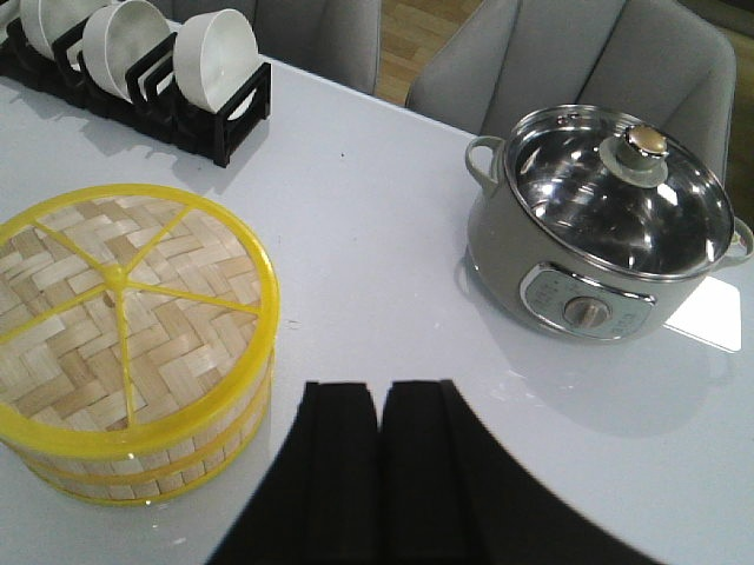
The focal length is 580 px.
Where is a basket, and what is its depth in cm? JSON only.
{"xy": [139, 305], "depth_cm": 39.8}
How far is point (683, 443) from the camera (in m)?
0.595
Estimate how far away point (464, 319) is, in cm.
63.8
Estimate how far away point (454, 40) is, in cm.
87.1
